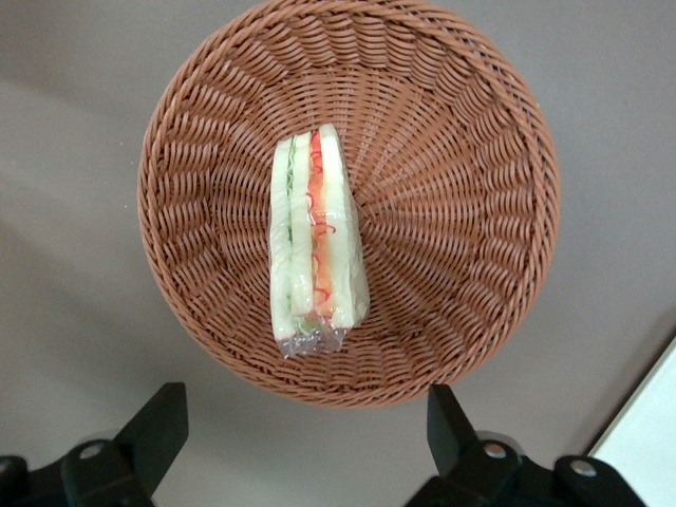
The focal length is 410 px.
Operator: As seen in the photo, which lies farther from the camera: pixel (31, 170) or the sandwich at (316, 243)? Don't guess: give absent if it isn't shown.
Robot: Pixel (31, 170)
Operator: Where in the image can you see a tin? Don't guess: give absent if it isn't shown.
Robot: absent
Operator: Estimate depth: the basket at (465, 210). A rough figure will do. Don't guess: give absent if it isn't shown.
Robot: 31 cm
